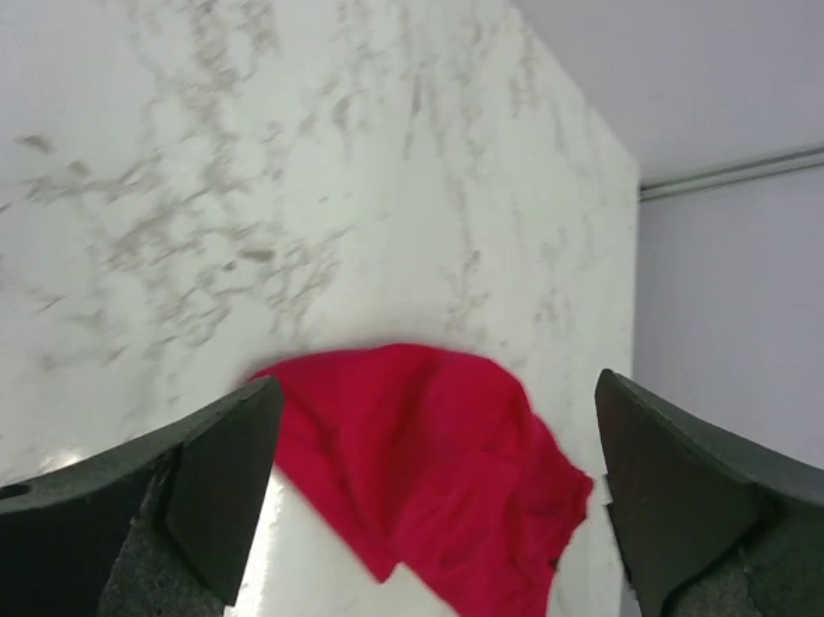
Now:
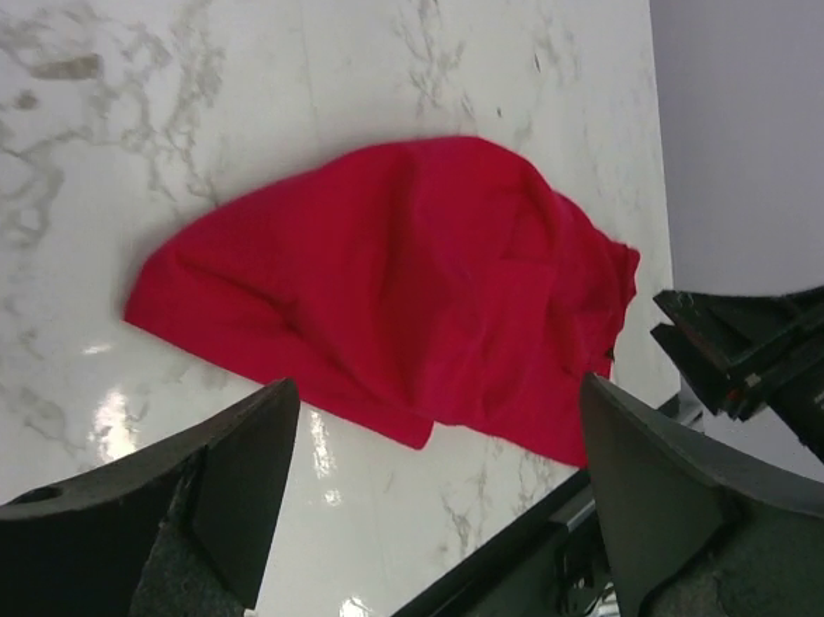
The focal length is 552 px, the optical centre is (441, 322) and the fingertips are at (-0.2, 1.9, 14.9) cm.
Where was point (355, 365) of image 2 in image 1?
[358, 490]
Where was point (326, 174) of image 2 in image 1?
[375, 354]
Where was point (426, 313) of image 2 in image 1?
[416, 468]
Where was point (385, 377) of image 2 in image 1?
[375, 507]
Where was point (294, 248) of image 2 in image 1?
[343, 395]
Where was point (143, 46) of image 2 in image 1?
[297, 252]
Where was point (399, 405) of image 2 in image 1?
[377, 535]
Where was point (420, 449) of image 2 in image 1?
[381, 583]
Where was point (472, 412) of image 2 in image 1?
[429, 566]
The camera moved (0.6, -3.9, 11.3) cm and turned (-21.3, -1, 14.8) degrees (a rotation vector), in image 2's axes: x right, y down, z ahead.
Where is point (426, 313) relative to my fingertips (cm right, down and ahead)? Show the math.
Match in image 1: (416, 468)
Lens distortion: small
Corrected for the turn = (416, 468) rotated by (21.3, 1, -14.8) degrees = (437, 262)
Disparity in y = 262 - 313 = -51 px
Pixels from centre = 262 - 322 = -60 px
Depth = (focal length * move down - pixels from centre * move ahead) / disparity = (552 * (-3.9) - (-60) * 11.3) / (-51) = (-2152.8 - (-678)) / (-51) = -1474.8 / (-51) = 28.9 cm
Right of the camera = (x - centre x) * depth / focal length = (426 - 441) * 28.9 / 552 = -0.8 cm
Down from the camera = (y - centre y) * depth / focal length = (313 - 322) * 28.9 / 552 = -0.5 cm
From the fingertips = (right, down, depth) - fingertips = (-0.8, -0.5, 28.9) - (-0.2, 1.9, 14.9) = (-0.6, -2.4, 14.0) cm
Between the fingers? no
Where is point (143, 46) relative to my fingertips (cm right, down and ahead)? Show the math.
Match in image 1: (297, 252)
Lens distortion: small
Corrected for the turn = (297, 252) rotated by (21.3, 1, -14.8) degrees = (249, 71)
Disparity in x = 249 - 143 = 106 px
Pixels from centre = 249 - 441 = -192 px
Depth = (focal length * move right - pixels from centre * move ahead) / disparity = (552 * 0.6 - (-192) * 11.3) / 106 = (331.2 - (-2169.6)) / 106 = 2500.8 / 106 = 23.6 cm
Right of the camera: about -12.9 cm
Down from the camera: about -12.0 cm
From the fingertips = (right, down, depth) - fingertips = (-12.9, -12.0, 23.6) - (-0.2, 1.9, 14.9) = (-12.7, -13.9, 8.7) cm
Between the fingers? no
